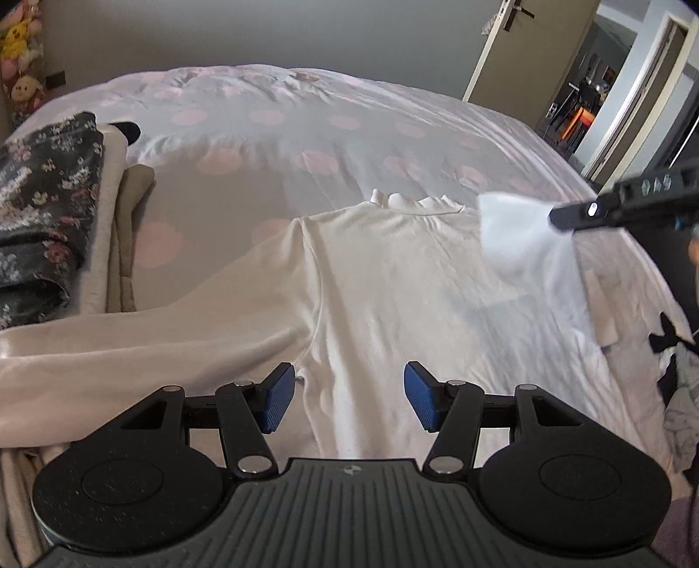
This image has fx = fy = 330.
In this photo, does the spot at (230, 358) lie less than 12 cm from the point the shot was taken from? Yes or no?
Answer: no
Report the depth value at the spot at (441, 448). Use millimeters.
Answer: 66 mm
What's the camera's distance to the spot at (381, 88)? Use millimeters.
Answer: 808 mm
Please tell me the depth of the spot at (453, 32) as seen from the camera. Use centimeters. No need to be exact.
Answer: 127 cm
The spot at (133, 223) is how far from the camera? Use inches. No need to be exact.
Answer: 13 in
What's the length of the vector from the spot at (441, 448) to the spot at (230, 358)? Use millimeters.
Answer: 215 mm
